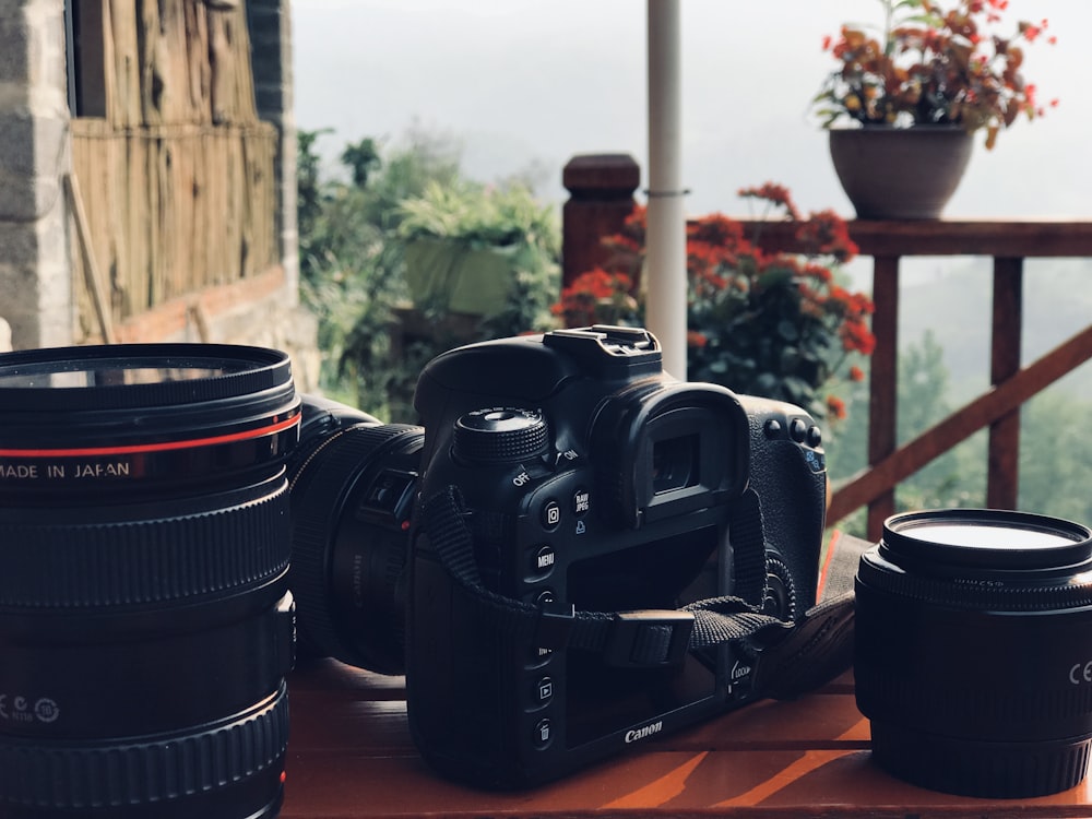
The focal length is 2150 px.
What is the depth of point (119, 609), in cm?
46.6
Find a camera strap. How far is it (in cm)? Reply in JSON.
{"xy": [666, 630], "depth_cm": 52.4}
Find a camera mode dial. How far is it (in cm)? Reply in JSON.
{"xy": [500, 436], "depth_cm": 51.6}
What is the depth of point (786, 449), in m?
0.591
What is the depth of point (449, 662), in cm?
52.7
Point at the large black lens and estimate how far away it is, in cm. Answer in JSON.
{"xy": [353, 534], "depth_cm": 57.6}
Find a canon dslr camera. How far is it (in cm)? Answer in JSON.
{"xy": [593, 549], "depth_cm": 53.1}
